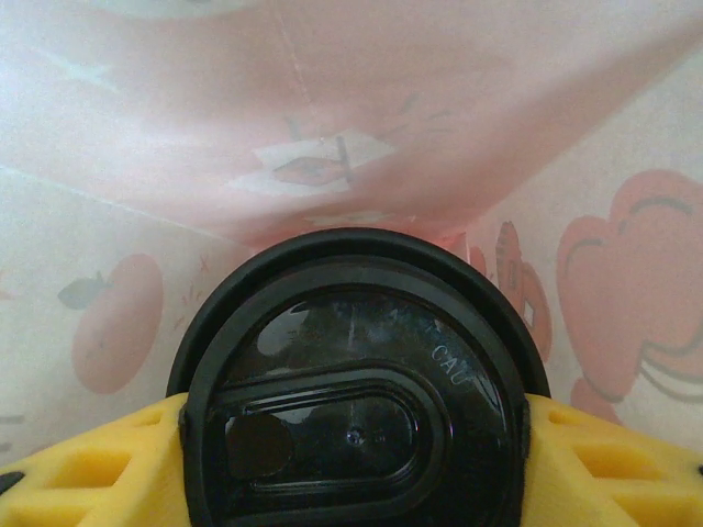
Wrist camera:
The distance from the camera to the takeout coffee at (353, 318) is 0.09 metres.
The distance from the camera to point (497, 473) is 0.08 metres.
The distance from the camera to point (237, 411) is 0.08 metres.
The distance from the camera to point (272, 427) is 0.09 metres.
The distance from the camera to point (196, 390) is 0.08 metres.
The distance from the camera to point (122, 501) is 0.06 metres.
